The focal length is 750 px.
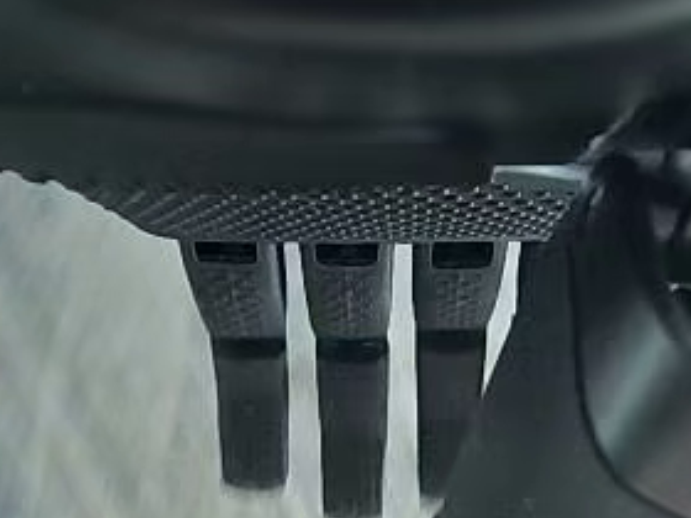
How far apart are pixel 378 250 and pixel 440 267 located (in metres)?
0.01

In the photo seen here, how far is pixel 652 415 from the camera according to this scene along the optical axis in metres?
0.05

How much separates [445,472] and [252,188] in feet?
0.39

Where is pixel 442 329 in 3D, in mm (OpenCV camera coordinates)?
(20, 15, 153)

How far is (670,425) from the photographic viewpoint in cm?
4.9

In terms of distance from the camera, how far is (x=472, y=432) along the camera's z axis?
7.0 centimetres

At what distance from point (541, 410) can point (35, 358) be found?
672 millimetres

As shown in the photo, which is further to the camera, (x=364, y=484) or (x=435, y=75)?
(x=364, y=484)

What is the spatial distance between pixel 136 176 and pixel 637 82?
0.04 meters

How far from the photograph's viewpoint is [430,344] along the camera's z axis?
0.16 meters

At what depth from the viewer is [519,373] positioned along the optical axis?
0.06m

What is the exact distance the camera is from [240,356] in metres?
0.15

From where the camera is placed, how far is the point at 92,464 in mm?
686

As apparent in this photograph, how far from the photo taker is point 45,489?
2.235ft

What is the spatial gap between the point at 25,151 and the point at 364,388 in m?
0.11

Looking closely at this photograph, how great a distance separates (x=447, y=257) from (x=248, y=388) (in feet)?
0.17

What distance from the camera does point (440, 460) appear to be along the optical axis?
0.16 meters

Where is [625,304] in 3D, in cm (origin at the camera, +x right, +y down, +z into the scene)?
(2.0, 0.3, 5.1)

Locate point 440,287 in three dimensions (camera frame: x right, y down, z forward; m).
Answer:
(0.018, 0.005, 0.138)

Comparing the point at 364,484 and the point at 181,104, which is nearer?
the point at 181,104

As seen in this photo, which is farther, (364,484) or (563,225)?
(364,484)
